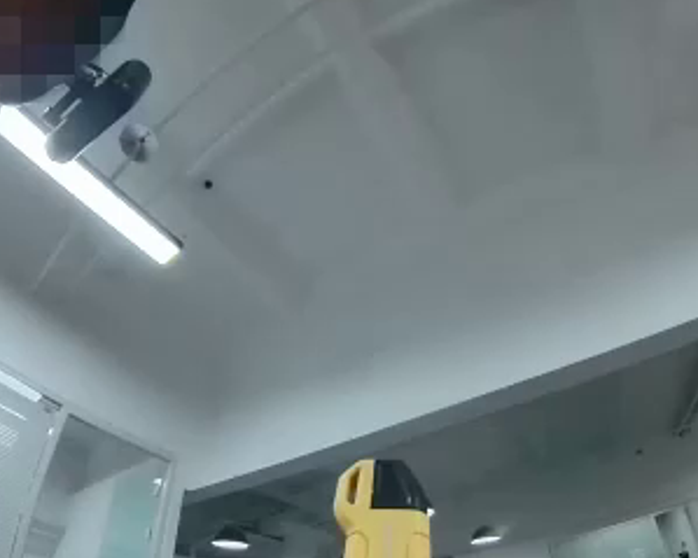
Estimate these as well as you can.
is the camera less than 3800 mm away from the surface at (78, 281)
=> yes
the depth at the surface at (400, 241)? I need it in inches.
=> around 117.0 in
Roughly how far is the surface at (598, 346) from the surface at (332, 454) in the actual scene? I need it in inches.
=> around 62.2 in
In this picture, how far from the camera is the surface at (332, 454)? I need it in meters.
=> around 1.923 m
